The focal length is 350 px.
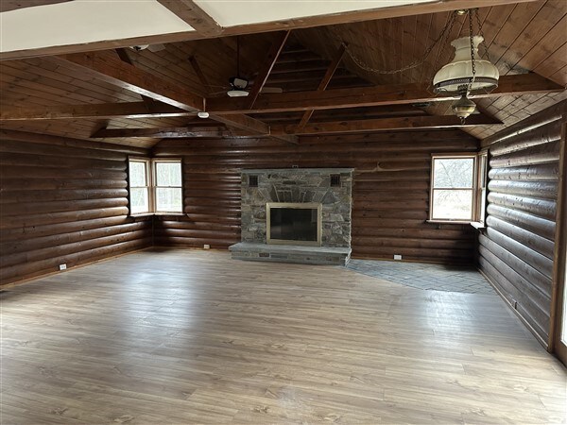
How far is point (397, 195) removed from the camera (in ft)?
25.6

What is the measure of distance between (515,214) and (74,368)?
550 centimetres

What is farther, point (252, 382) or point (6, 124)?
point (6, 124)

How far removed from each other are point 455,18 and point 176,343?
4.14m

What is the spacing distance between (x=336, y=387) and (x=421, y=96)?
10.1ft

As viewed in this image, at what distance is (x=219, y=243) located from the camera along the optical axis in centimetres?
920

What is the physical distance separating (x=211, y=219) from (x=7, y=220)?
428cm

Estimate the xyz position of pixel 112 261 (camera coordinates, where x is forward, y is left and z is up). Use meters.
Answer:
(7.95, 3.85, -1.10)

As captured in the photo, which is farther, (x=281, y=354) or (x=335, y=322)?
(x=335, y=322)

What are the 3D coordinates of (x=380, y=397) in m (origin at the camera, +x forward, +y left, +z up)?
(2.86, -0.78, -1.50)

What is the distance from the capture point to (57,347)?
12.3 ft

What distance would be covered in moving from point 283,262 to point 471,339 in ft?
14.3

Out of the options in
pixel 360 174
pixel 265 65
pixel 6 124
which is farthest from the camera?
pixel 360 174

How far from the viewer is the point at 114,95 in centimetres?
624

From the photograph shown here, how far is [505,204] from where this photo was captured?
526 cm

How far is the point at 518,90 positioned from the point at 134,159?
8.24m

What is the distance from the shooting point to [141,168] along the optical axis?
9.38 m

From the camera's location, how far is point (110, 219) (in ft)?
26.9

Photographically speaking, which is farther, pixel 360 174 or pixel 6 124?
pixel 360 174

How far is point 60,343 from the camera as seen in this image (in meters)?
3.84

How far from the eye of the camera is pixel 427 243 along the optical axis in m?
7.66

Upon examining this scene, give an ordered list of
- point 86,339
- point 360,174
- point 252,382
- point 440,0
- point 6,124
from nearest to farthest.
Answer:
1. point 440,0
2. point 252,382
3. point 86,339
4. point 6,124
5. point 360,174

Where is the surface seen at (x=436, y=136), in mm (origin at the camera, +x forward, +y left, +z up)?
(7414, -3211, 1601)
